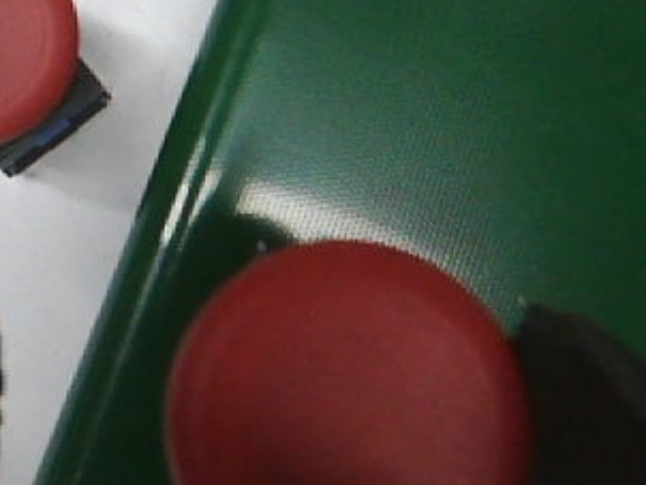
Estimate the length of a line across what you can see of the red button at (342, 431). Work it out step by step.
Physical size ≈ 3.7 cm
Opposite edges: (163, 431), (529, 431)
Size in the image = 529 - 163 = 366 px
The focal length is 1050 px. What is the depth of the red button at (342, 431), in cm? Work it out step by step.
Depth = focal length × physical size / size in the image = 1050 × 3.7 / 366 = 10.6 cm
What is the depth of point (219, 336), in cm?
10.7
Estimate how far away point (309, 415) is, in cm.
10.4
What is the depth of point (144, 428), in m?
0.182
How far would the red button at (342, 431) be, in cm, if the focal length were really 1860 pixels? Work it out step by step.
Depth = focal length × physical size / size in the image = 1860 × 3.7 / 366 = 18.8 cm
